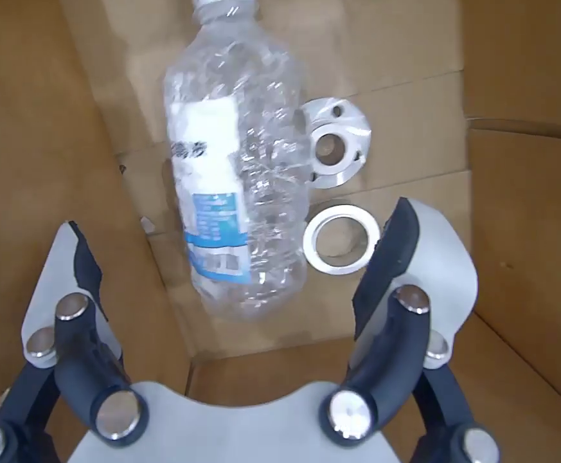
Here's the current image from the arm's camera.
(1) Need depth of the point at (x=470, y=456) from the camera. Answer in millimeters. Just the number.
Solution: 75
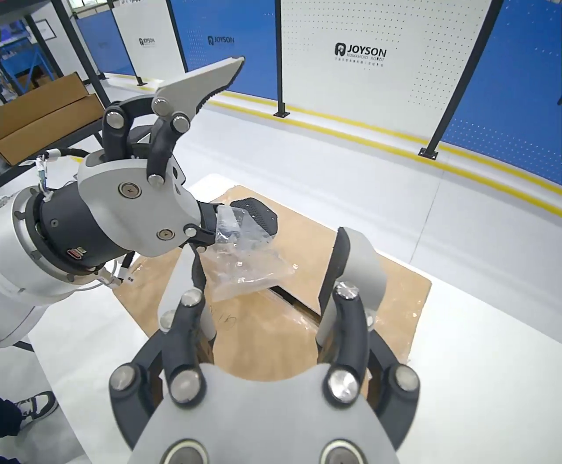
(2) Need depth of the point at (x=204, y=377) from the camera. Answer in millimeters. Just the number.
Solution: 63
